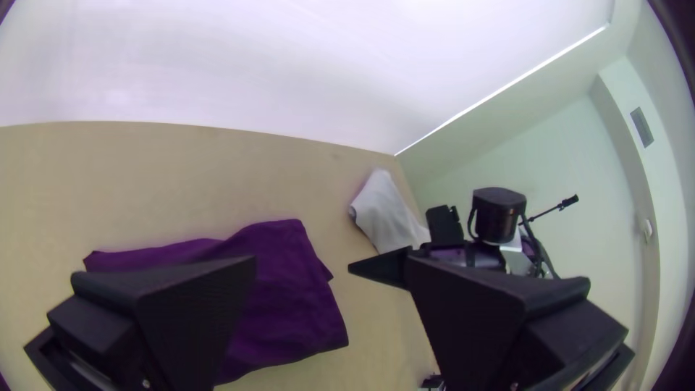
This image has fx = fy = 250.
Question: How much larger is the depth of point (396,51) than that of the purple-looking shirt at (290,311)?
Answer: around 8.1 inches

Question: Taking depth into account, what's the distance between point (396,51) and the purple-looking shirt at (290,311)?
Answer: around 22.8 inches

Question: Which is nearer in depth, point (425,46) or point (512,184)?
Answer: point (425,46)

Question: distance from camera to point (483,177)?
Answer: around 66.8 inches

Question: Guess how far point (494,247) is from the lens.
Answer: around 10.1 inches

